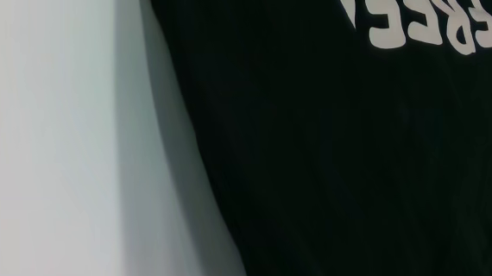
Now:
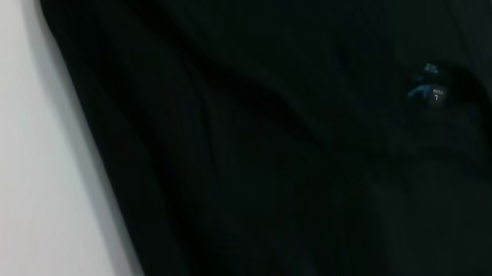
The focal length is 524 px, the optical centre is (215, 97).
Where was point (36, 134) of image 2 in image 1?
[94, 24]
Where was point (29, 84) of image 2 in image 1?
out of view
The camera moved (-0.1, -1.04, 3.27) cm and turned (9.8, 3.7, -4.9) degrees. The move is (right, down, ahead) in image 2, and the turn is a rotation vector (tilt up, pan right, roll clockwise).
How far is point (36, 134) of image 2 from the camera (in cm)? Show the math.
Match in image 1: (94, 24)
Lens distortion: small
Without the rotation = (94, 24) rotated by (-9.8, -3.7, 4.9) degrees = (62, 102)
Disparity in y = 102 - 134 = -32 px
Pixels from centre = 102 - 97 = 5 px
Depth = (focal length · move down - pixels from centre · move ahead) / disparity = (524 · (-1.04) - 5 · 3.27) / (-32) = (-544.96 - 16.35) / (-32) = -561.31 / (-32) = 17.5 cm
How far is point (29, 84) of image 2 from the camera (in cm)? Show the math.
Match in image 1: out of view, so can't triangulate
Estimated depth ≈ 18.6 cm
